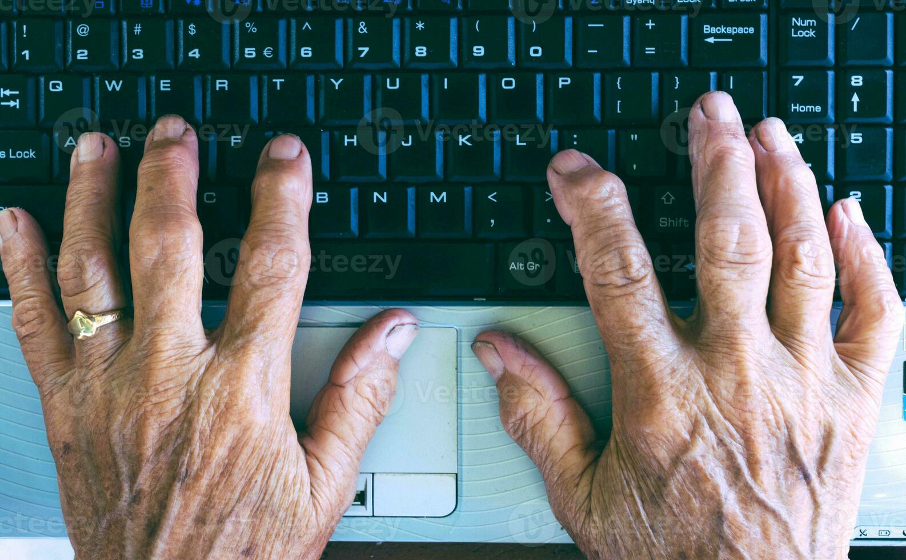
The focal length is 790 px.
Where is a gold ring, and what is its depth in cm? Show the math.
Location: (93, 322)
Opposite edges: (69, 330), (129, 311)
Apparent size = sqrt((129 - 69)^2 + (330 - 311)^2) = 63 px
Physical size: about 2.1 cm
Distance = focal length * physical size / apparent size = 790 * 2.1 / 63 = 26.3 cm
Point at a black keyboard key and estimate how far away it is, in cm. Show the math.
Location: (400, 270)
Opposite edges: (311, 272), (492, 270)
Apparent size = sqrt((492 - 311)^2 + (272 - 270)^2) = 181 px
Physical size: about 6.0 cm
Distance = focal length * physical size / apparent size = 790 * 6.0 / 181 = 26.2 cm
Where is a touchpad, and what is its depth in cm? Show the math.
Location: (404, 431)
Opposite edges: (343, 327), (446, 514)
Apparent size = sqrt((446 - 343)^2 + (514 - 327)^2) = 213 px
Physical size: about 7.3 cm
Distance = focal length * physical size / apparent size = 790 * 7.3 / 213 = 27.1 cm
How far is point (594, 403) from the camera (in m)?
0.271
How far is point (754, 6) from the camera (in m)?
0.257
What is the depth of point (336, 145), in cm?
26.0
